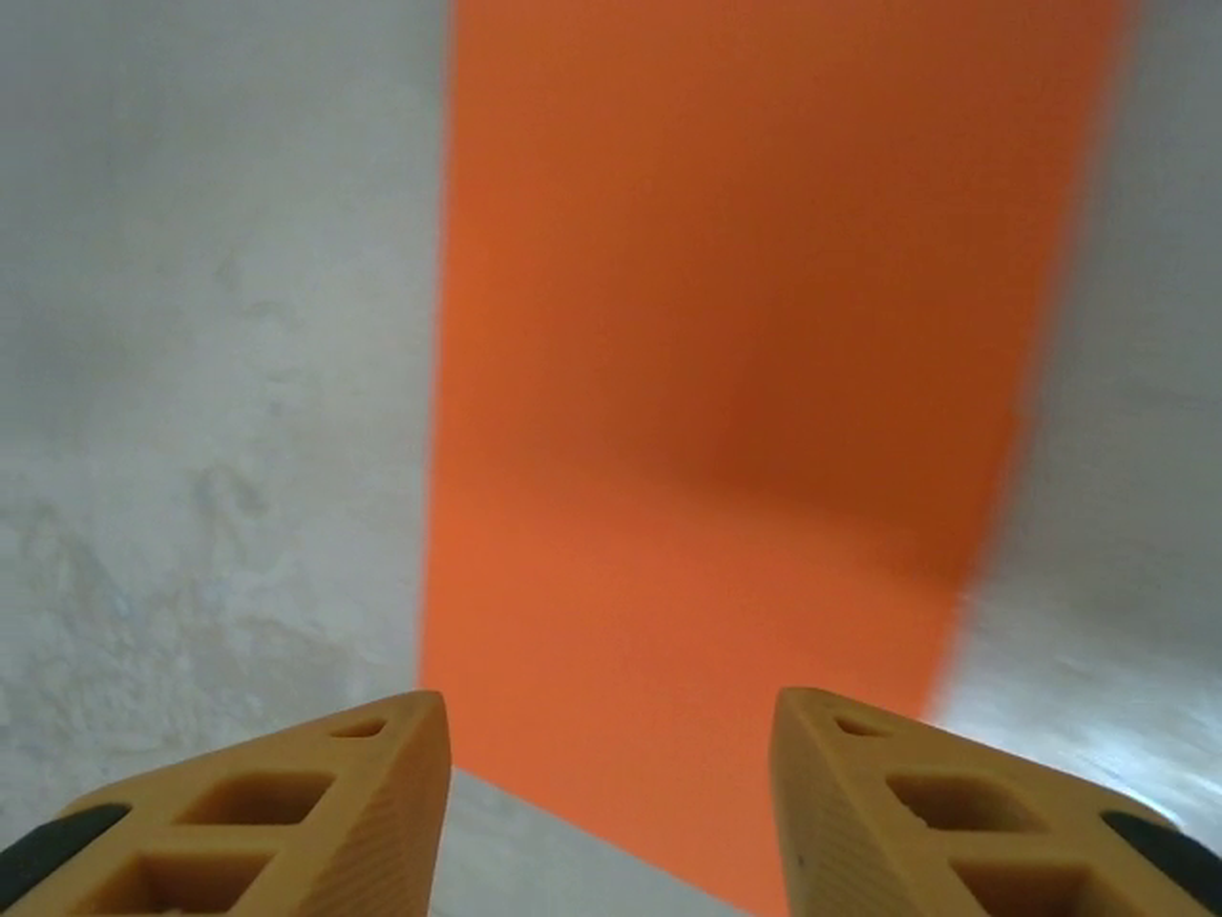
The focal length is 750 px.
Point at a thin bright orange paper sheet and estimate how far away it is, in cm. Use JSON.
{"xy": [757, 237], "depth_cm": 12.0}
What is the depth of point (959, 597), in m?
0.115
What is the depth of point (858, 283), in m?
0.114
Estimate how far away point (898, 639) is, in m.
0.120
